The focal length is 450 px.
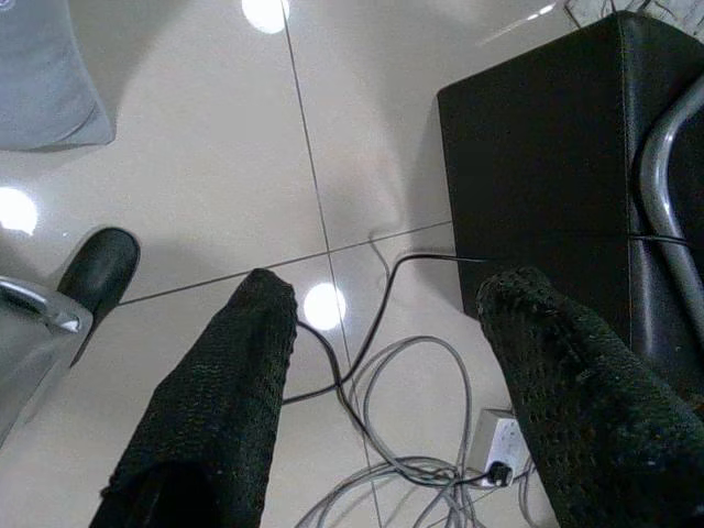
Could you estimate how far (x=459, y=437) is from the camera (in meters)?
0.841

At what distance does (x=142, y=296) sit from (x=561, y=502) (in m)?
0.631

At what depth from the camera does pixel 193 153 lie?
613 mm

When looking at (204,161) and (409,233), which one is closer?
(204,161)

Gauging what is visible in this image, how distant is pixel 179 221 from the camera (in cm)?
61.7

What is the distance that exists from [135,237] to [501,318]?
1.983 ft

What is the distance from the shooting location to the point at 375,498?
789 millimetres

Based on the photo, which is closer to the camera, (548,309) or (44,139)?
(548,309)

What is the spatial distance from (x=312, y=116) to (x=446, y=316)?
1.385 ft

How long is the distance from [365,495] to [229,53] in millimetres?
755

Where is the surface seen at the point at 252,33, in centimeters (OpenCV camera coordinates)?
(-14.0, -32.4, 62.6)

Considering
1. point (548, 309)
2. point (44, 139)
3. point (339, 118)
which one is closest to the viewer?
point (548, 309)

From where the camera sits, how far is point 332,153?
692 mm

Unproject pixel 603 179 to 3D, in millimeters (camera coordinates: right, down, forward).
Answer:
(293, -93, 505)

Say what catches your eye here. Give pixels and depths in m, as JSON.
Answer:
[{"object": "pillow", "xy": [44, 77], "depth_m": 0.411}]

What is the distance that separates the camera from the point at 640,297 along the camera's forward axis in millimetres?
500

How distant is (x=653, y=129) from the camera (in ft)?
1.531

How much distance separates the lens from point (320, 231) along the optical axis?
698 millimetres
